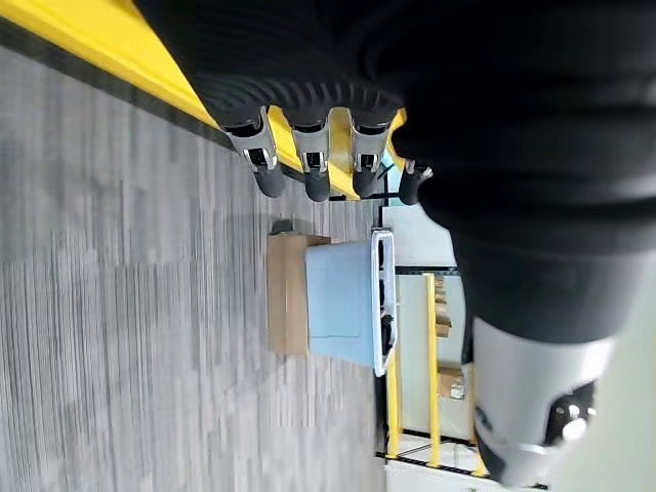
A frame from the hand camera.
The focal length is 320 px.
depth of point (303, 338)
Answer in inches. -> 42.4
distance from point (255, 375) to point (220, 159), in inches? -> 26.9
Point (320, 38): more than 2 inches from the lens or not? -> Yes.
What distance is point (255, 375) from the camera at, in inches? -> 41.7
